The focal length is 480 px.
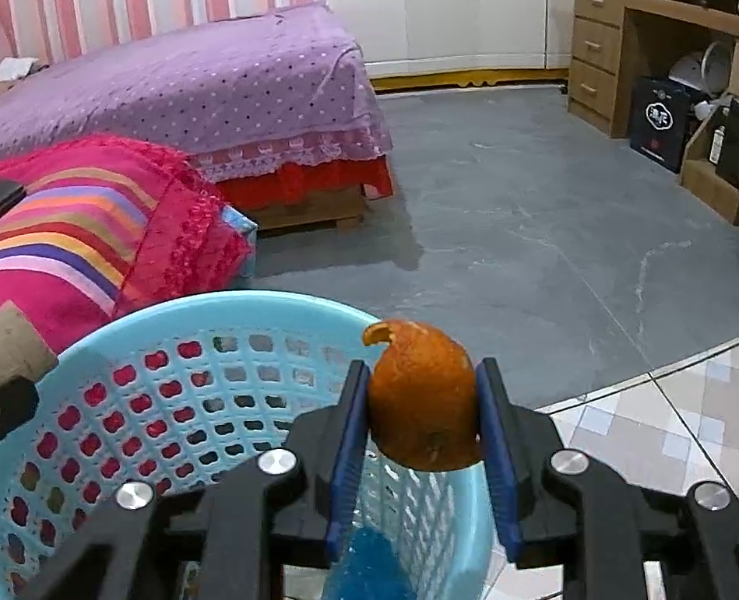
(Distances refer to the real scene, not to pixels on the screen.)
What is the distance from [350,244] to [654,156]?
3.902 ft

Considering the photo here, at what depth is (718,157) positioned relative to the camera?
119.0 centimetres

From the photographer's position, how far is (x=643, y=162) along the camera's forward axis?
1.51m

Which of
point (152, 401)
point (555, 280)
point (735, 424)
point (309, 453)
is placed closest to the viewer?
point (309, 453)

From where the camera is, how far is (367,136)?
1034 millimetres

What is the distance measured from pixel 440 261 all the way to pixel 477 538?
40.43 inches

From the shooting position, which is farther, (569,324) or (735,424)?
(569,324)

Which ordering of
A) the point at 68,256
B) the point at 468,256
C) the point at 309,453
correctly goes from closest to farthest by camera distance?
the point at 309,453, the point at 68,256, the point at 468,256

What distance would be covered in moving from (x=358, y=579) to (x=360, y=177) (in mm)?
951

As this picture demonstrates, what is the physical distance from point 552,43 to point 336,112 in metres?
1.91

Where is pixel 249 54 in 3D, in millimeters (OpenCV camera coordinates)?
(-300, -572, 1013)

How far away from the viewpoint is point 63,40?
7.661 feet

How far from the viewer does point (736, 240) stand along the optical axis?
1.07 m

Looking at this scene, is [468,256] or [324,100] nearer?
[324,100]

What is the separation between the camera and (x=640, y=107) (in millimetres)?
1510

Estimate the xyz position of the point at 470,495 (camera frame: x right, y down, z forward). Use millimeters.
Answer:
(35, 73, 164)

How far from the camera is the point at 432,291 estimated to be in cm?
106.3

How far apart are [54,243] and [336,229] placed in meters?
0.99

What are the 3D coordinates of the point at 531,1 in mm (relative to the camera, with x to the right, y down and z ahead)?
(840, -1583, 2097)

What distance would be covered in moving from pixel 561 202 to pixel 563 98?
1.17 m

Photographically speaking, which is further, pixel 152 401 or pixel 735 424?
pixel 735 424

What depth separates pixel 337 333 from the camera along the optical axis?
25.9 centimetres

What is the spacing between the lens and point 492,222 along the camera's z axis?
4.134 feet
